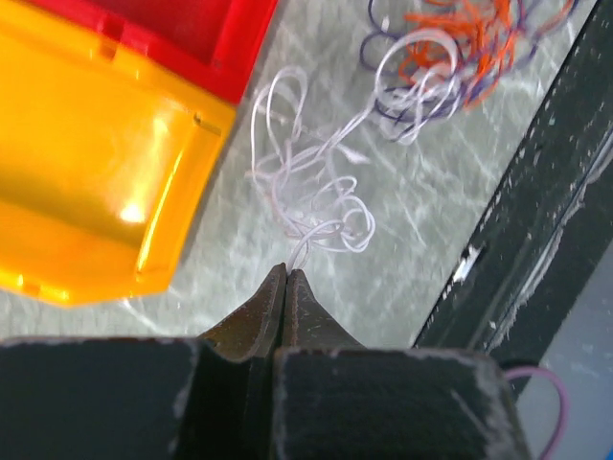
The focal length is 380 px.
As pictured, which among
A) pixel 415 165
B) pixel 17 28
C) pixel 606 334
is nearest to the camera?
pixel 17 28

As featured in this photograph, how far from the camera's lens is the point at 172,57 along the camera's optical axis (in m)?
0.169

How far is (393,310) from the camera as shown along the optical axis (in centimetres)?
29.8

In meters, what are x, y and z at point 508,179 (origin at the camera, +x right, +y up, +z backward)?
(0.156, 0.041, -0.287)

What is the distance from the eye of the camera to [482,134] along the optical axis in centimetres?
27.5

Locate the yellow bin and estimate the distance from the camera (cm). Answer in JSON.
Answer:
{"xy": [96, 172], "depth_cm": 23.6}

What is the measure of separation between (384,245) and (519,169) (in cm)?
12.0

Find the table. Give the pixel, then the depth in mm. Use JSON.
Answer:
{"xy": [421, 211], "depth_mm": 282}

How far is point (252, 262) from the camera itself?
0.269 metres

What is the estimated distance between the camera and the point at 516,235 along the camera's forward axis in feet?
0.982

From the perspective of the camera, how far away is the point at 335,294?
286 mm

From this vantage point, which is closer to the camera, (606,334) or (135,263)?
(135,263)

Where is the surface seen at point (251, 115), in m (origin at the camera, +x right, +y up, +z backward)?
(-0.035, 0.077, -0.245)

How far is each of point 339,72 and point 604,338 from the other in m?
0.336

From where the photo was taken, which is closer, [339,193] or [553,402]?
[339,193]

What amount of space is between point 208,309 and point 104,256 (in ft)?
0.270

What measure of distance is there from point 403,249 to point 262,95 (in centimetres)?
15.1

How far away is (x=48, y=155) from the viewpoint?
0.752ft

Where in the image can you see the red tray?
[206, 34]

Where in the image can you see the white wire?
[311, 196]

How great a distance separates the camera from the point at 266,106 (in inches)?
9.67
